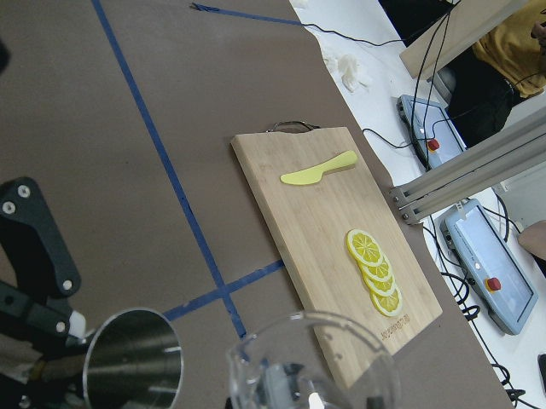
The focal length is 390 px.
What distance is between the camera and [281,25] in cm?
71.0

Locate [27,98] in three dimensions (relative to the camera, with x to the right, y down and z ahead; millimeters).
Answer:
(-238, -101, 380)

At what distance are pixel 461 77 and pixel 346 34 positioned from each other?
601 millimetres

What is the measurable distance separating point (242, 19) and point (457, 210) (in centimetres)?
67.6

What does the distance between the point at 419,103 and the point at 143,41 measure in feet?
2.72

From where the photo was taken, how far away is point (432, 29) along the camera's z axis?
115.7 centimetres

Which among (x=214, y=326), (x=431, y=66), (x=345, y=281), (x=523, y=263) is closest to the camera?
(x=214, y=326)

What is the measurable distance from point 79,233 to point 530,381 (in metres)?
0.98

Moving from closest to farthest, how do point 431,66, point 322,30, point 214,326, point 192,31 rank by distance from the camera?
1. point 214,326
2. point 192,31
3. point 322,30
4. point 431,66

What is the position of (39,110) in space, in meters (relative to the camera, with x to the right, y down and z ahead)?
(-0.227, -0.090, 0.382)

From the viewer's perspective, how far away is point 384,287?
52.3cm

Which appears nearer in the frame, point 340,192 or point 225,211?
point 225,211

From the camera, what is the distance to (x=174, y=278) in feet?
1.27

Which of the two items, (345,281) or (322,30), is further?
(322,30)

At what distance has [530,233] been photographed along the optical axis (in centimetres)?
112.3

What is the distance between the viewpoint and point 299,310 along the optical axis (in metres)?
0.46

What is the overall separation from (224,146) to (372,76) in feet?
2.33

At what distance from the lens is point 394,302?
0.53 meters

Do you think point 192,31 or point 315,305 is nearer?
point 315,305

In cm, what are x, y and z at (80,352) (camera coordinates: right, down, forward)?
(-7.7, 6.0, 15.8)

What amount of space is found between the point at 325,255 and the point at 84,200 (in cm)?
28.4

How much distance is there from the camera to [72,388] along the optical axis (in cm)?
15.9

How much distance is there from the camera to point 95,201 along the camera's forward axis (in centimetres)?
37.5
